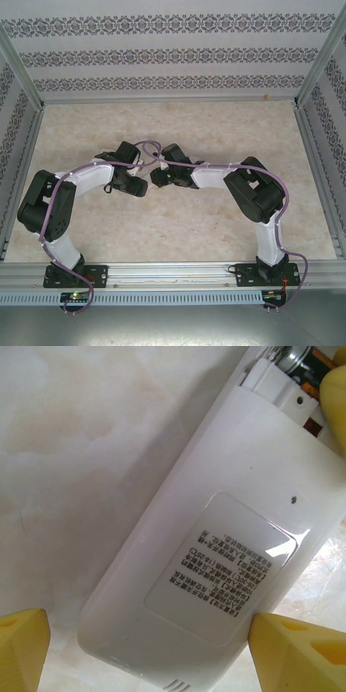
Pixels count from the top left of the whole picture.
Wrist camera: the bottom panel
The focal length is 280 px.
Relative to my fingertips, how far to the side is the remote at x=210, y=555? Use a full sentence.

The lateral move that lines the hand up with the remote at x=210, y=555 is 1.8 cm right.

